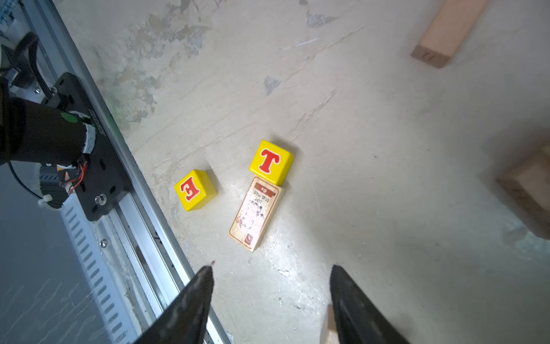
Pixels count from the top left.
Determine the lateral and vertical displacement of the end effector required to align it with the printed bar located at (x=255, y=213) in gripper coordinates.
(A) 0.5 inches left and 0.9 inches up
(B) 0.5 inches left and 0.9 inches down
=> B
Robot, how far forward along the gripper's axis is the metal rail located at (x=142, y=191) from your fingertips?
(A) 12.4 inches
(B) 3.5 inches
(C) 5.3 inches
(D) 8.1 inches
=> C
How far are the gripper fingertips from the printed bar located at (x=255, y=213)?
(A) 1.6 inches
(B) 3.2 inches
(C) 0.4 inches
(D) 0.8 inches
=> B
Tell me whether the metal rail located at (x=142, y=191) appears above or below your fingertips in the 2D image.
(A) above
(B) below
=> A
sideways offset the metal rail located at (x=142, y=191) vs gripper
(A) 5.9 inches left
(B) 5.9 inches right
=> A
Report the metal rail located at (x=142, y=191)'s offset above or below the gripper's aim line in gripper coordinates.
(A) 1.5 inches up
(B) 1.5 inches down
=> B
